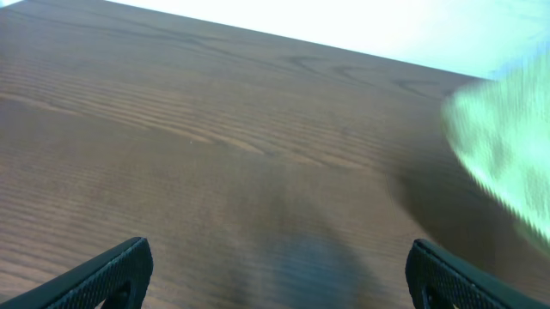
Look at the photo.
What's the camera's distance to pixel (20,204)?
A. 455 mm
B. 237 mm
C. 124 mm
B
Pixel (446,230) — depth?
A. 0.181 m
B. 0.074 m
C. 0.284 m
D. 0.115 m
C
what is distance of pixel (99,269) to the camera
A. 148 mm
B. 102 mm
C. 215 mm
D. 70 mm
D
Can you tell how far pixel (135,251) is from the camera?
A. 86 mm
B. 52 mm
A
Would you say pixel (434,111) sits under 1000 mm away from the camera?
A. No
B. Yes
B
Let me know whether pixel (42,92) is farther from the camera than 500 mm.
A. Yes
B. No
B
